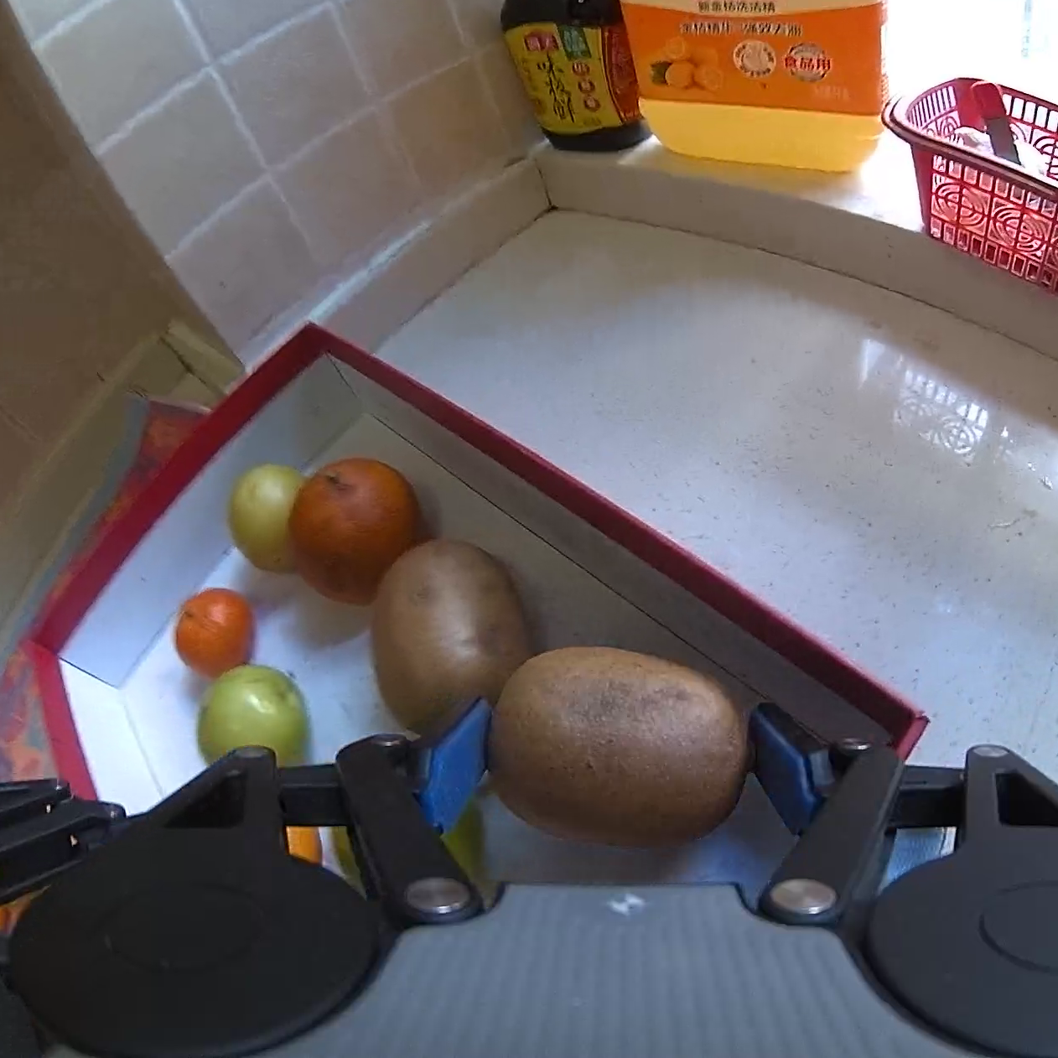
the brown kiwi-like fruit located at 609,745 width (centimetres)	5.4
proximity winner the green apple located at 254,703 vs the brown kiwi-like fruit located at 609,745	brown kiwi-like fruit
